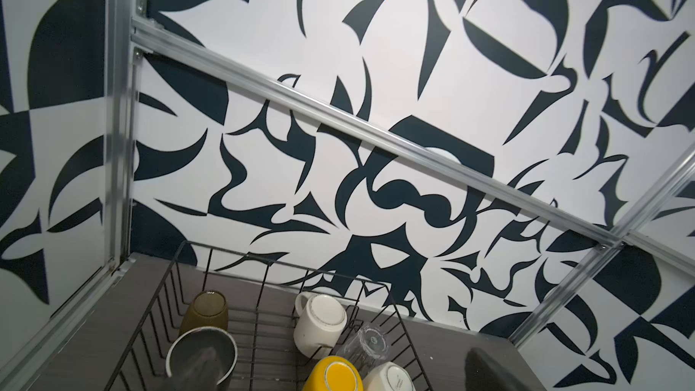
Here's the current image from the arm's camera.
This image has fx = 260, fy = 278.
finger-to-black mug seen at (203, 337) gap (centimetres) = 31.5
